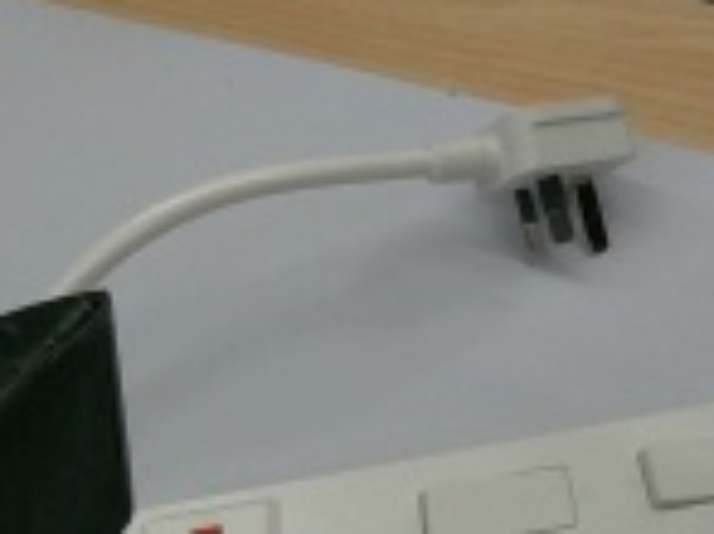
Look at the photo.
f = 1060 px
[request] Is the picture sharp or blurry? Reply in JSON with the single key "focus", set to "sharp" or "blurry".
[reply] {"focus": "blurry"}
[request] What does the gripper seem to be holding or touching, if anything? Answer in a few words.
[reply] Apparently a white cable
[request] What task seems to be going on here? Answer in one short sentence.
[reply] The robot seems to be handling a plug near a power strip, perhaps to plug it in.
[request] Camera-to-plug near (561, 162) range? Answer in a sentence.
[reply] Seen from the camera, the plug near (561, 162) lies at a depth of 10.1 in.
